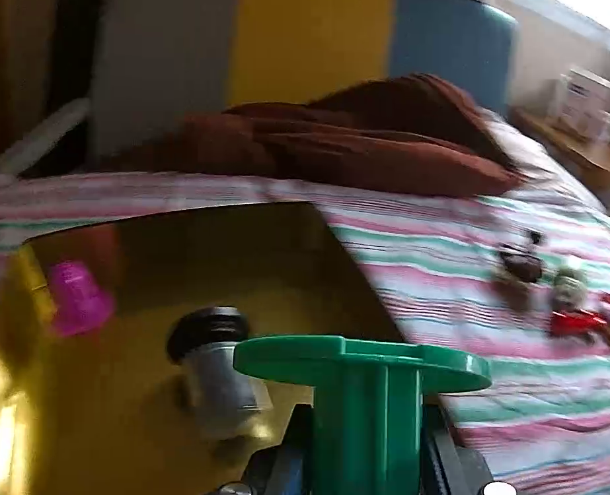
How far apart, point to point, are the gold tray at (111, 375) and the pink cap at (78, 296)?
[1] 4.4 centimeters [2] 2.9 centimeters [3] 10.3 centimeters [4] 6.7 centimeters
-> 4
Is the grey bottle at (223, 375) nearer to the camera than the gold tray at (111, 375), or the other way round?
[1] the gold tray [2] the grey bottle
-> 2
Which one is deeper in the image, the pink cap at (78, 296) or pixel (363, 254)?
[1] the pink cap at (78, 296) [2] pixel (363, 254)
-> 2
Say which is more distant from the camera: pixel (104, 22) or pixel (580, 51).
[1] pixel (104, 22) [2] pixel (580, 51)
-> 2
